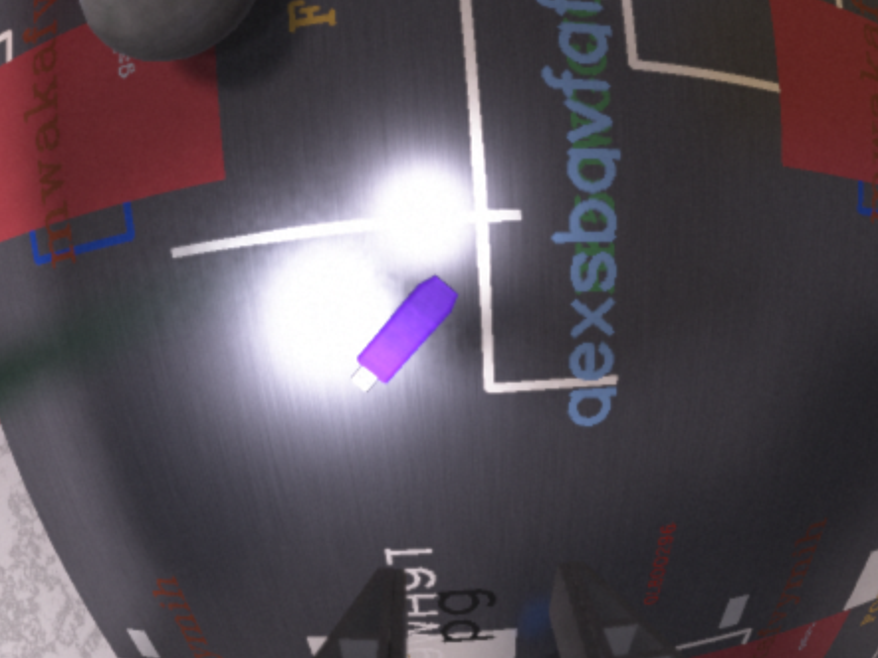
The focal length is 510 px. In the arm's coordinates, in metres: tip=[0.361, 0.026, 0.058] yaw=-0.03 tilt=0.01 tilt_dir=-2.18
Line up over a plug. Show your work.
Plug: at (405, 331)
Spot straight below the gripper: (456, 402)
Gap right in the picture ≈ -0.018 m
Gap up in the picture ≈ 0.028 m
Picture right, in the arm's axes = (cos(yaw), sin(yaw)) = (cos(-0.03), sin(-0.03)) = (1.000, -0.030)
Picture up, in the arm's axes = (-sin(yaw), cos(yaw)) = (0.030, 1.000)
Move = gap right * picture right + gap up * picture up = -0.018 * (1.000, -0.030) + 0.028 * (0.030, 1.000) = (-0.017, 0.029) m
New position = tip + move = (0.361, 0.026) + (-0.017, 0.029) = (0.344, 0.055) m
Distance to move = sqrt((-0.017)^2 + 0.029^2) = 0.034 m
Lined up before the move (within 0.02 m)? 0.034 >= 0.02, so no
